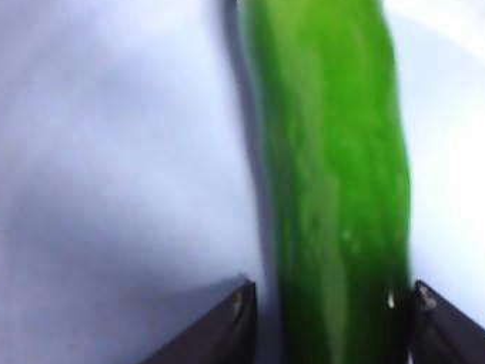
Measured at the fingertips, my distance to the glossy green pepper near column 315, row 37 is 5 cm.
